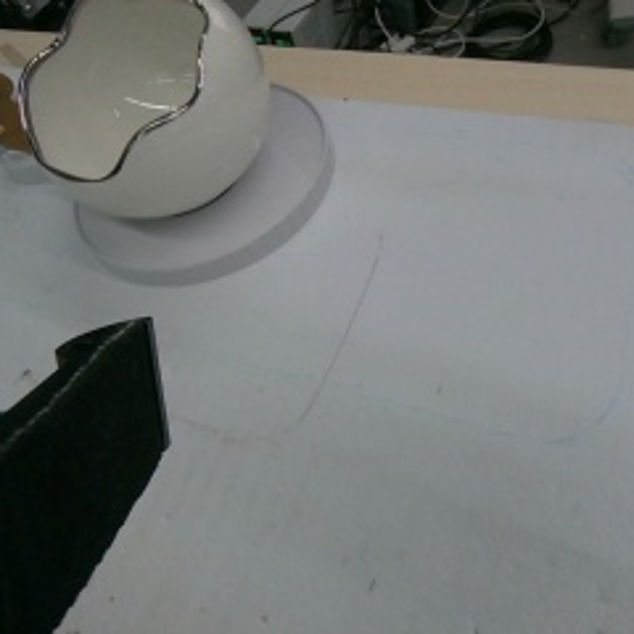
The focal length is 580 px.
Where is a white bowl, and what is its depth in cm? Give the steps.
Position in the image: (143, 85)
Edges: (22, 109), (265, 109)
Size in pixels = 265 - 22 = 243 px
Actual size ≈ 13.7 cm
Depth = focal length · actual size / size in pixels = 580 · 13.7 / 243 = 32.7 cm
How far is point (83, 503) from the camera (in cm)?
7.0
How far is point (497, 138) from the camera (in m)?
0.343
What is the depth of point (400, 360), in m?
0.275
